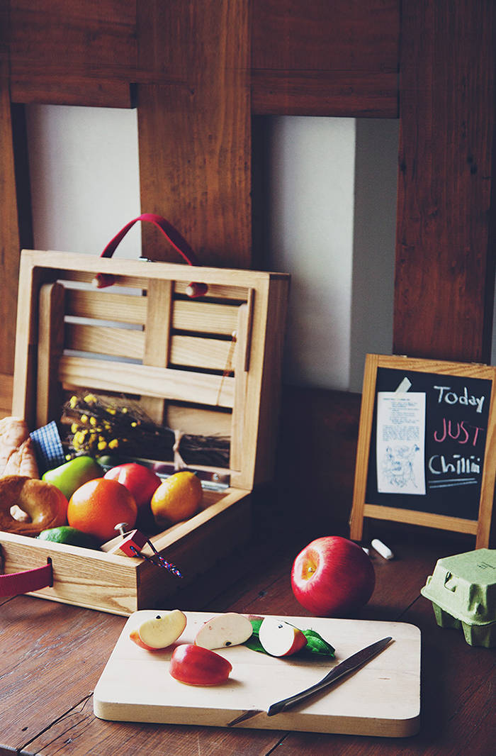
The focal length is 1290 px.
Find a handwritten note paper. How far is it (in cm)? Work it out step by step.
Pixel: (401, 443)
Opposite edges: (400, 393), (401, 493)
Apparent size = sqrt((401 - 400)^2 + (493 - 393)^2) = 100 px
Actual size: about 11.2 cm
Distance from the camera = focal length * actual size / apparent size = 1290 * 11.2 / 100 = 144.5 cm
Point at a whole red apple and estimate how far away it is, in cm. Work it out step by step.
Pixel: (332, 576)
Opposite edges: (291, 580), (374, 574)
Apparent size = sqrt((374 - 291)^2 + (580 - 574)^2) = 83 px
Actual size: about 8.2 cm
Distance from the camera = focal length * actual size / apparent size = 1290 * 8.2 / 83 = 127.4 cm
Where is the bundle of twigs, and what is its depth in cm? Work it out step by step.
Pixel: (132, 432)
Opposite edges: (62, 415), (227, 455)
Apparent size = sqrt((227 - 62)^2 + (455 - 415)^2) = 170 px
Actual size: about 20.4 cm
Distance from the camera = focal length * actual size / apparent size = 1290 * 20.4 / 170 = 154.8 cm
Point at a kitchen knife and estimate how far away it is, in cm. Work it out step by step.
Pixel: (322, 684)
Opposite edges: (227, 725), (392, 638)
Apparent size = sqrt((392 - 227)^2 + (725 - 638)^2) = 187 px
Actual size: about 16.9 cm
Distance from the camera = focal length * actual size / apparent size = 1290 * 16.9 / 187 = 116.6 cm
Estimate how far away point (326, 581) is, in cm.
126.5
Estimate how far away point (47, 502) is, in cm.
139.0
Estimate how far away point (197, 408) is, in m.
1.563
